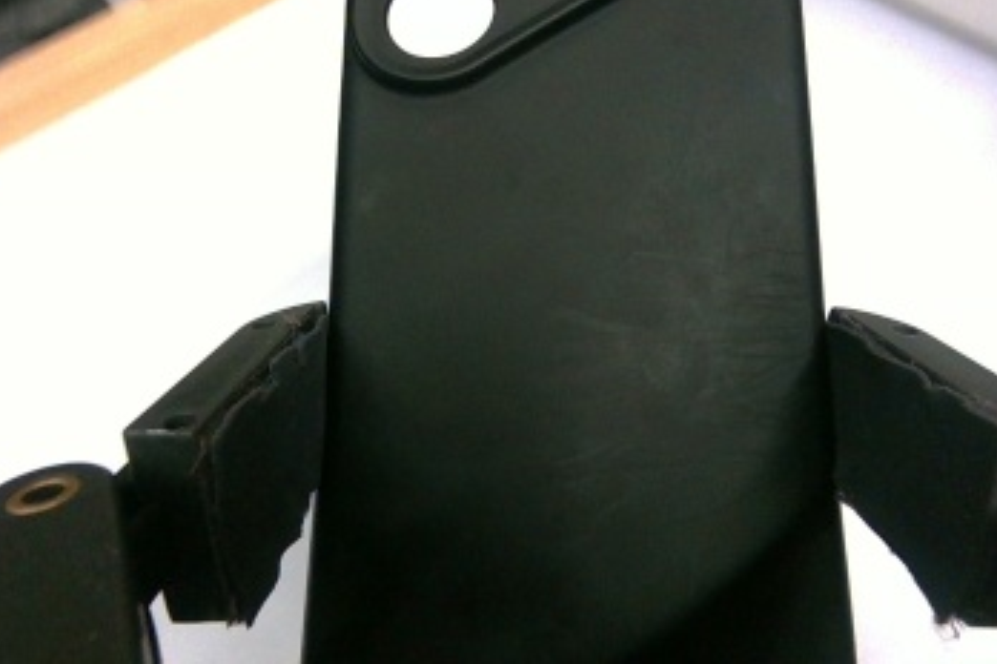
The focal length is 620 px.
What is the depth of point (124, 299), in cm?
23.2
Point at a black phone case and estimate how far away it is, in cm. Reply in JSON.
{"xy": [577, 499], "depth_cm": 7.9}
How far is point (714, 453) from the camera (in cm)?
8.0
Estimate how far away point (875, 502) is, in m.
0.076
